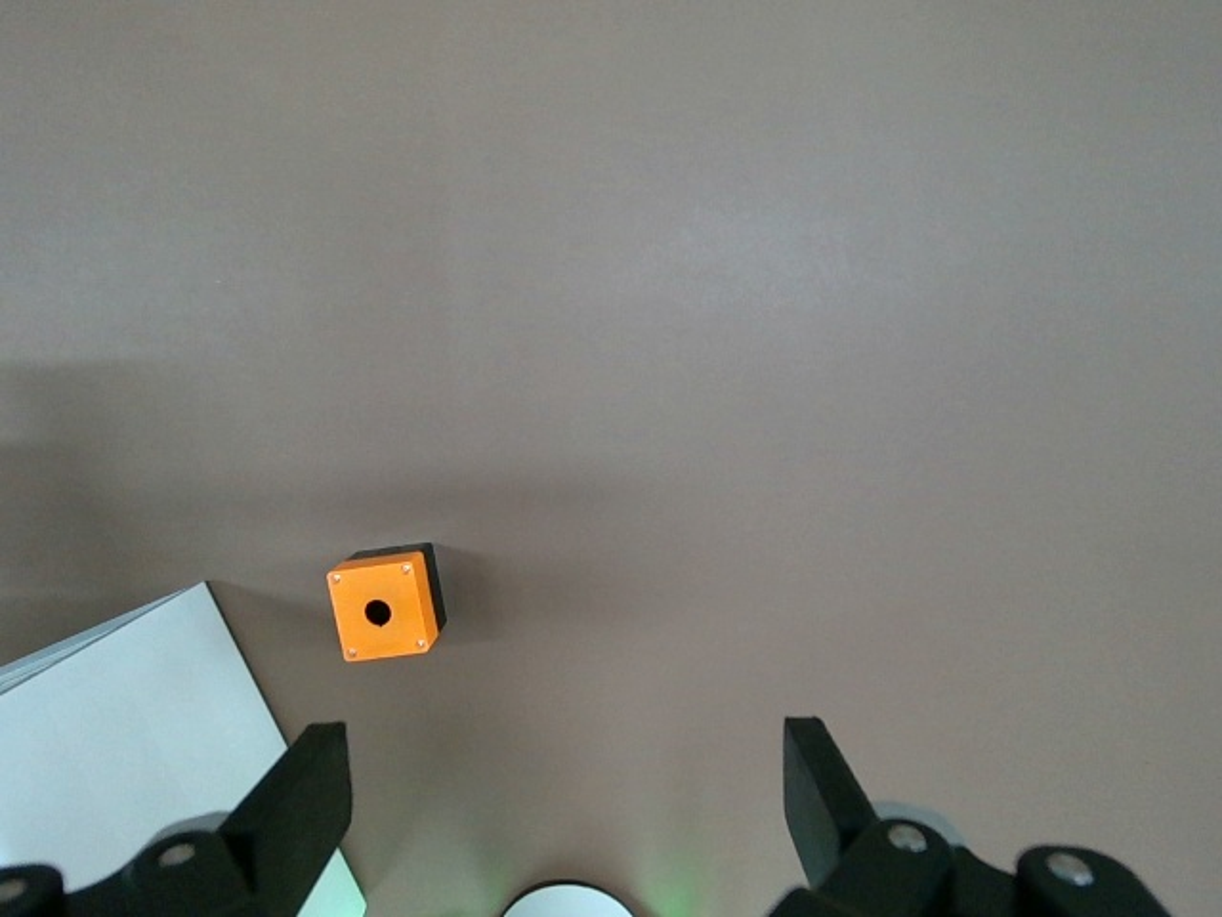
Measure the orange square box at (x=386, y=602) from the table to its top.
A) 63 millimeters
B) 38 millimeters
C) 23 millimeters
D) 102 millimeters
A
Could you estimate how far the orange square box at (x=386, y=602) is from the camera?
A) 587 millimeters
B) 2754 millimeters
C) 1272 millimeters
A
